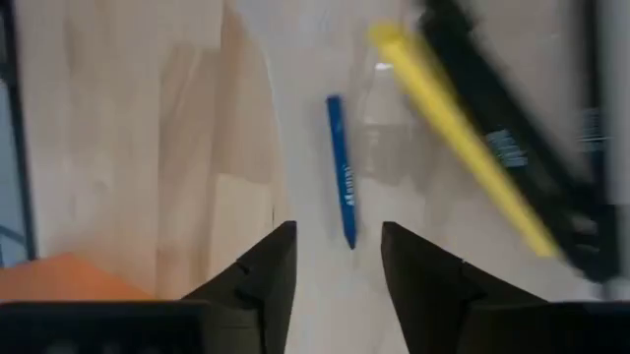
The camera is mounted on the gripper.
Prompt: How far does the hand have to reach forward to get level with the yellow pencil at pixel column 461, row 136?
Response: 51mm

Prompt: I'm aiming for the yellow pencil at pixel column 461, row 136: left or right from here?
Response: Right

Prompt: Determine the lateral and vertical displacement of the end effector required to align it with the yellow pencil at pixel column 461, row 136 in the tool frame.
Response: Right by 59mm, up by 22mm

